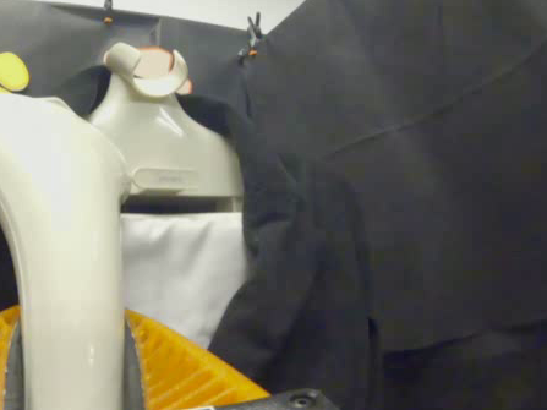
The segment joining the cream garment steamer located at (53, 278) and the white panel located at (187, 278) has a length of 12 cm.
The distance between the camera and the cream garment steamer located at (53, 278) comes out to 10 cm.
From the surface at (49, 274) to the surface at (168, 289) it is 12 cm.
For the white panel located at (187, 278) versus the surface at (368, 206), closer to the camera is the white panel located at (187, 278).
From the look of it, the surface at (110, 7) is 75 cm from the camera.
The Euclidean distance from the surface at (321, 285) to the surface at (290, 311) measures 4 cm.
The camera depth at the surface at (49, 274) is 10 cm.
Relative to the camera, the surface at (290, 311) sits at a depth of 23 cm.
